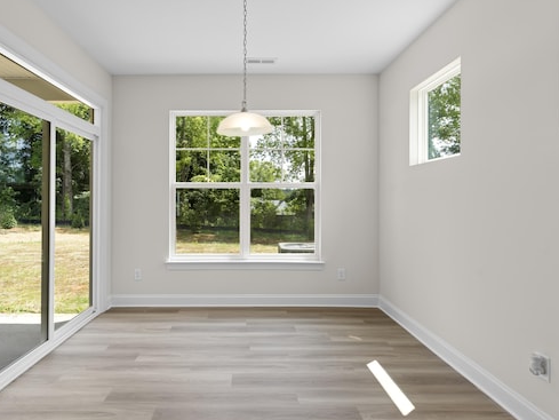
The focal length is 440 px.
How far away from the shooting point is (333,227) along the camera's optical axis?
511 cm

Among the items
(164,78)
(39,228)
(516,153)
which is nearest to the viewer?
(516,153)

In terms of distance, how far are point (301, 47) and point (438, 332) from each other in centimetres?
275

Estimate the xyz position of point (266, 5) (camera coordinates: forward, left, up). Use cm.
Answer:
(320, 10, 151)

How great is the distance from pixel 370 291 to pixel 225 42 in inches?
124

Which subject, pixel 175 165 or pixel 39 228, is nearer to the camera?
pixel 39 228

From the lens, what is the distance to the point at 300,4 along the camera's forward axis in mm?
3206

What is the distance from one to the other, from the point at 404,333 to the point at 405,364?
81cm

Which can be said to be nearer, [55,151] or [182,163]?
[55,151]

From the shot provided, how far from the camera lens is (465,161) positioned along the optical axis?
321 centimetres

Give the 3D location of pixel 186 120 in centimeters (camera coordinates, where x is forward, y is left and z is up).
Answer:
(509, 110, 105)

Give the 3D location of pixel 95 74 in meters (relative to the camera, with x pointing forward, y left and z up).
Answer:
(4.32, 1.88, 1.38)

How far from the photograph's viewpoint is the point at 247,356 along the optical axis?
3.43m

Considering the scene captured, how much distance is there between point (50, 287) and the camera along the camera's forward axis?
348 cm

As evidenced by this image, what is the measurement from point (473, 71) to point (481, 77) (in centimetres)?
13

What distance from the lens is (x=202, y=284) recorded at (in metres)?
5.03

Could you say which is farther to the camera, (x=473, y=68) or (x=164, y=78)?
(x=164, y=78)

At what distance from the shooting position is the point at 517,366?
2.64 metres

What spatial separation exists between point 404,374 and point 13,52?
11.3ft

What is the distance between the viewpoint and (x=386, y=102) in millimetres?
4847

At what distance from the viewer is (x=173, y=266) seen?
196 inches

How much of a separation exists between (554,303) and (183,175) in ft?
12.5

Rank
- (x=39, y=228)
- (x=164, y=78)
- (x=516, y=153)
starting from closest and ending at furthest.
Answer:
(x=516, y=153) < (x=39, y=228) < (x=164, y=78)
